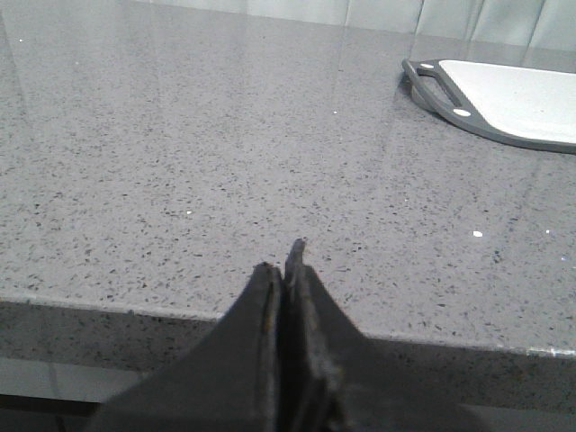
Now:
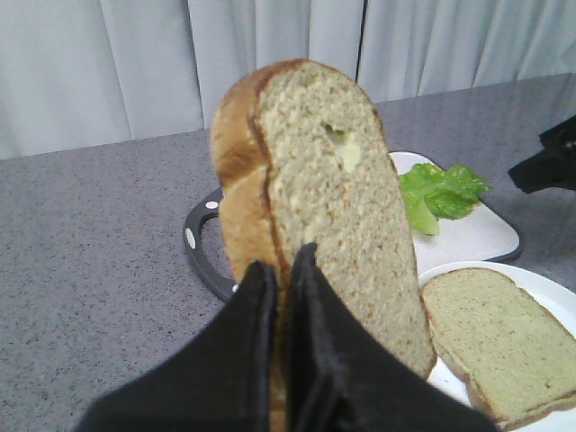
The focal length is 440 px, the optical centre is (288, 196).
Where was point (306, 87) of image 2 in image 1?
out of view
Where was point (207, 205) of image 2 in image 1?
[422, 65]
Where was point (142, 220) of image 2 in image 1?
[354, 63]
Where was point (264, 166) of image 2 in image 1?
out of view
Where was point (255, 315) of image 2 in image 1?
on the gripper
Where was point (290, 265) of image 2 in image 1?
moved
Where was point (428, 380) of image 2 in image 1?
out of view
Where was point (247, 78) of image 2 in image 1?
out of view
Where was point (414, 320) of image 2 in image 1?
out of view
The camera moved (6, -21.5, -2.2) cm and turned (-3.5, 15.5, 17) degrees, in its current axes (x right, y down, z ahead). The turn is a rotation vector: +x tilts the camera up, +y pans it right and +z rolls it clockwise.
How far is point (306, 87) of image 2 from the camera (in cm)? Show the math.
In image 1: out of view, so can't triangulate
Depth ≈ 13.3 cm
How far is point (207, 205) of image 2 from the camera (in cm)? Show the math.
In image 1: (422, 65)
Lens distortion: small
Without the rotation = (422, 65) rotated by (3.5, -15.5, -17) degrees = (255, 24)
Parallax in y = 24 - 205 = -181 px
Pixels from centre = 24 - 196 = -172 px
Depth = (focal length · move down - pixels from centre · move ahead) / parallax = (440 · (-21.5) - (-172) · (-2.2)) / (-181) = (-9460 - 378.4) / (-181) = -9838.4 / (-181) = 54.4 cm
